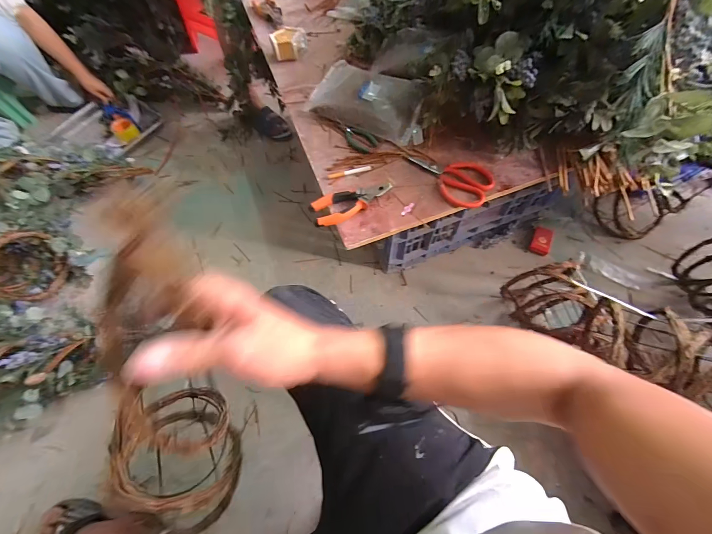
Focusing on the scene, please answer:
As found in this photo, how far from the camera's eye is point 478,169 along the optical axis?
609 mm

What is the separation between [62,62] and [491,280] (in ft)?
5.690

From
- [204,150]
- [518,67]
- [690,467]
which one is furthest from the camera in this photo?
[204,150]

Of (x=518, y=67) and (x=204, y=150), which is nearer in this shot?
(x=518, y=67)

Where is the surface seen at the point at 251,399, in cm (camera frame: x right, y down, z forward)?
(-28.5, 36.2, 87.2)

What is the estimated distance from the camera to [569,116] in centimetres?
55.0

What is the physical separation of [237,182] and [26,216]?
1.987ft

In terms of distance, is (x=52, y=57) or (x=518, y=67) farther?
(x=52, y=57)

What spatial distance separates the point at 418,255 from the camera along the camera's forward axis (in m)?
1.014

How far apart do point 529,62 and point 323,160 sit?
0.380m

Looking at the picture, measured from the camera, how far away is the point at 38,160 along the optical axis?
1.029 m

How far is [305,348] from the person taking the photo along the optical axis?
25.4 centimetres

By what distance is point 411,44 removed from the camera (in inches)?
28.42

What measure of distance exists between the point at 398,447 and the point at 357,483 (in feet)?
0.225

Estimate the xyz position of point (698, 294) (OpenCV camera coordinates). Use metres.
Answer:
(0.985, 0.080, 0.916)

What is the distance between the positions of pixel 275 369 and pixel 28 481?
3.573 feet

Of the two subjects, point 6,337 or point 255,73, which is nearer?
point 6,337

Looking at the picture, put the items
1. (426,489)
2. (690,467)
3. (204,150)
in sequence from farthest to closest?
(204,150) > (426,489) > (690,467)

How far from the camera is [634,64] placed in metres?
0.422

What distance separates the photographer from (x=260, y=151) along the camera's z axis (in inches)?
49.29

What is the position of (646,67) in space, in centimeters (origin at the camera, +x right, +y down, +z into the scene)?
(37.9, -26.0, 41.4)

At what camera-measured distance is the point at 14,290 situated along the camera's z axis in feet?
3.145

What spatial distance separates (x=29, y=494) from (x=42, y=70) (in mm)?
1363
